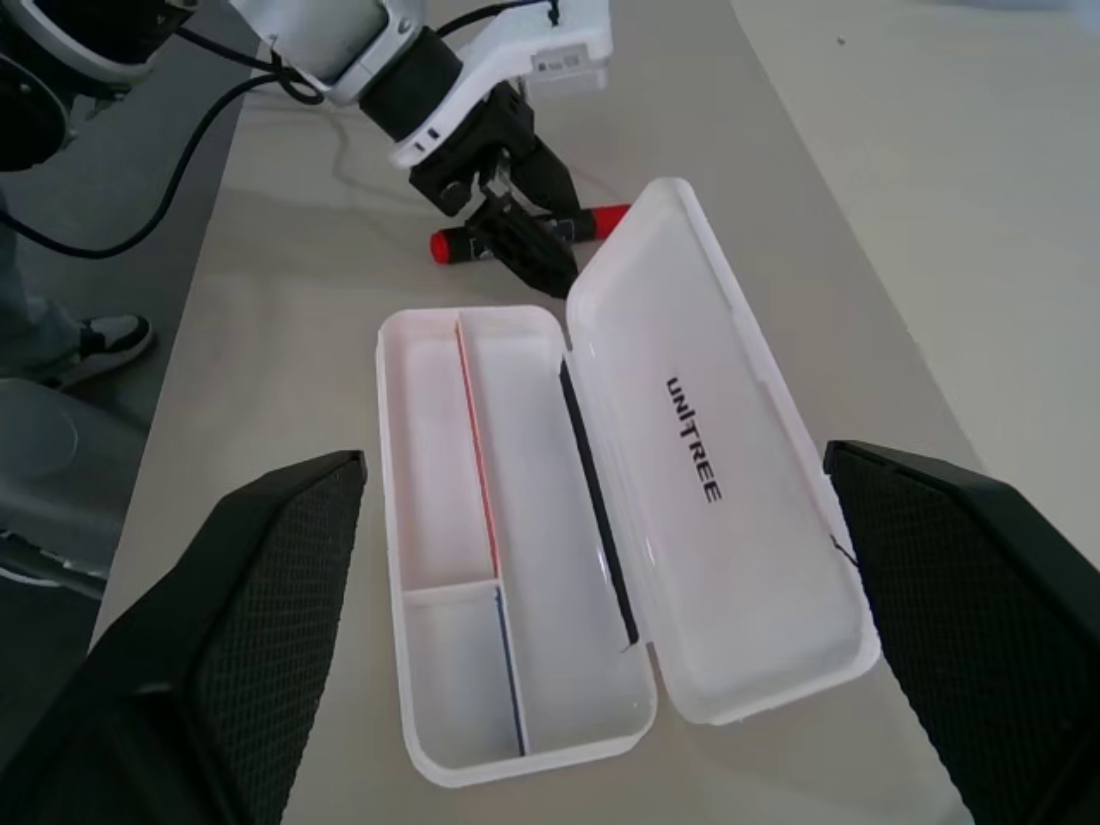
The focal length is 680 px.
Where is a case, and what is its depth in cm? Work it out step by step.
Position in the image: (609, 494)
Edge pixels: (532, 308), (651, 722)
Apparent size = √((651 − 532)² + (722 − 308)²) = 431 px
Physical size ≈ 18.9 cm
Depth = focal length × physical size ÷ apparent size = 680 × 18.9 ÷ 431 = 29.8 cm
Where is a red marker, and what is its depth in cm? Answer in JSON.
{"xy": [452, 244], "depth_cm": 34.6}
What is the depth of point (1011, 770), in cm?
6.3
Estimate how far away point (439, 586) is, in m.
0.256
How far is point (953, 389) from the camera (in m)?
0.360
